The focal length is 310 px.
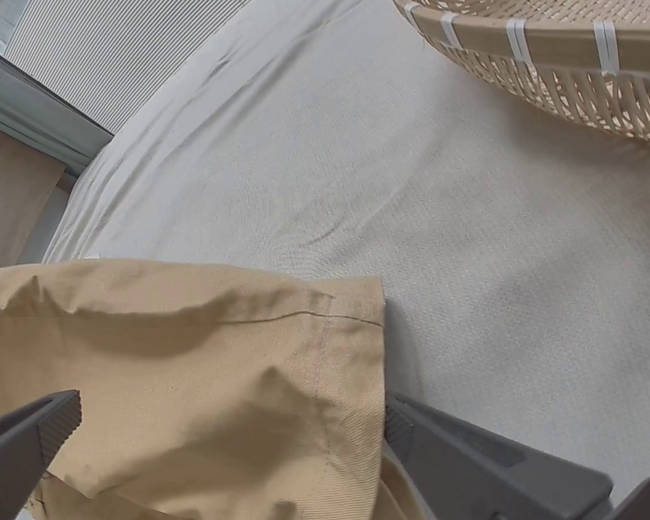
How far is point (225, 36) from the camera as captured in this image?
672mm

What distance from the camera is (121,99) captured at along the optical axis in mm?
978

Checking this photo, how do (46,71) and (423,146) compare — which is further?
(46,71)

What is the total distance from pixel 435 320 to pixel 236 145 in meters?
0.286

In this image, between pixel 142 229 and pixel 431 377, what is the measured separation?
40.8 centimetres

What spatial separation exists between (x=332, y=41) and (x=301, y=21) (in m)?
0.140

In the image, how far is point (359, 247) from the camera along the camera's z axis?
194 millimetres

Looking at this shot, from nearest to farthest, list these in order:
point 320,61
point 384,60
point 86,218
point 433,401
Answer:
point 433,401, point 384,60, point 320,61, point 86,218

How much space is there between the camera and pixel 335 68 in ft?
0.967

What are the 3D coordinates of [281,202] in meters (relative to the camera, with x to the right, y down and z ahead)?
(-0.035, -0.047, 0.251)

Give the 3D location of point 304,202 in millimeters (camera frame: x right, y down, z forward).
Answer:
(-15, -44, 235)

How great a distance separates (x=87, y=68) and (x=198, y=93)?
0.822 m

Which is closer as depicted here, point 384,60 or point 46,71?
point 384,60

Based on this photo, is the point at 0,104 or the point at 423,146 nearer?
the point at 423,146

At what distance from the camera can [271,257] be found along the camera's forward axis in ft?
0.755

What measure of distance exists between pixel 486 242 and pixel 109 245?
531 mm

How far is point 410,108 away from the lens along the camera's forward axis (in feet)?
0.711

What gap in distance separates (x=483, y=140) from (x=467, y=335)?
10.9 cm

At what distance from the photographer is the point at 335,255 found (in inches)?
7.89

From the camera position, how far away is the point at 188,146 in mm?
418

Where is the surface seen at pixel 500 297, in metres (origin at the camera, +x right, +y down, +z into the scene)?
(0.080, 0.017, 0.140)

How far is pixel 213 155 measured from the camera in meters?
0.358

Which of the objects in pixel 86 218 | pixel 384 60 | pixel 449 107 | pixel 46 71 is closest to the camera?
pixel 449 107
